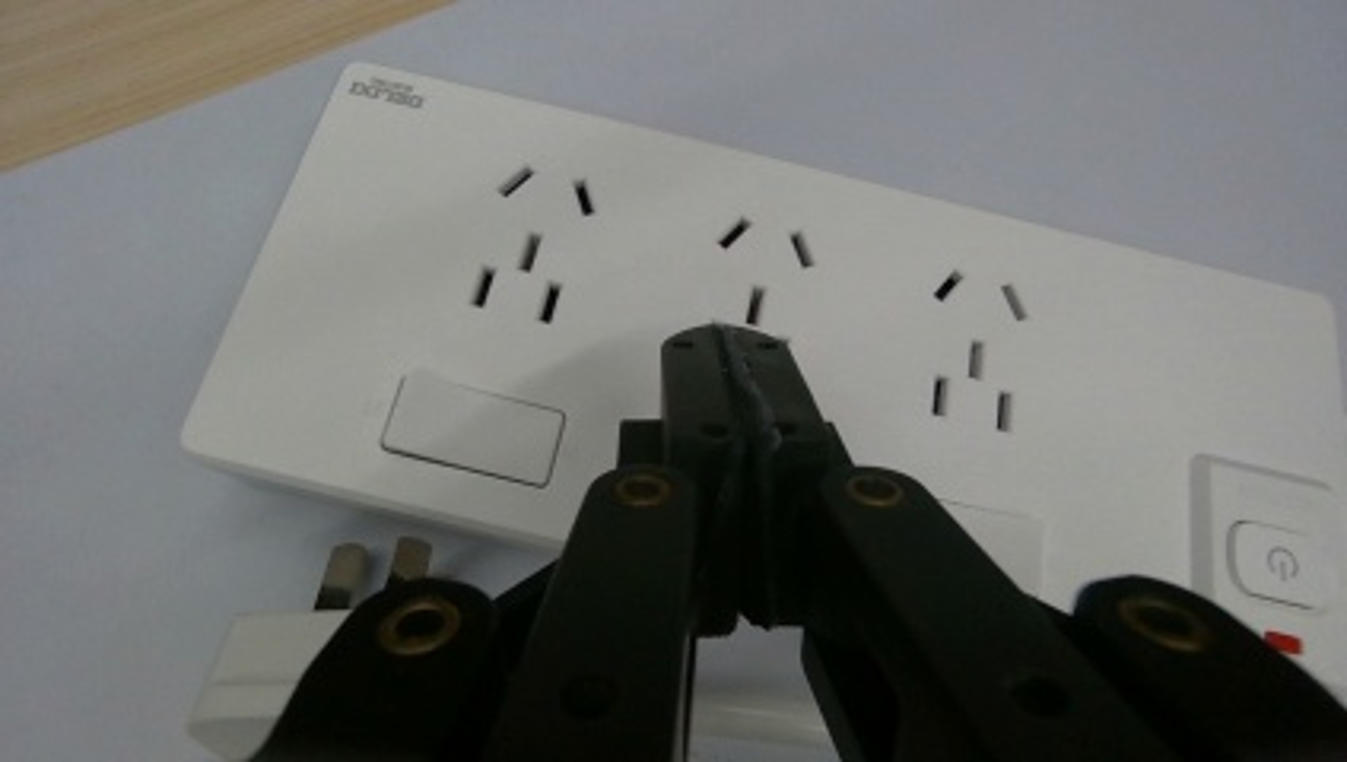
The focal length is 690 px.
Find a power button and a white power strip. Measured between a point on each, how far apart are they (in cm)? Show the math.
Power button: pixel (1285, 566), depth ≈ 12.4 cm
White power strip: pixel (1091, 382), depth ≈ 13.4 cm
Offset in the image plane ≈ 4.4 cm
Depth offset = 13.4 − 12.4 = 1.0 cm
Straight-line distance = √(offset in the image plane² + depth offset²) = √(4.4² + 1.0²) = 4.5 cm
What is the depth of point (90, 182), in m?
0.155
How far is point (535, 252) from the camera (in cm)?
13.4
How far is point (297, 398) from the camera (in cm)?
12.0
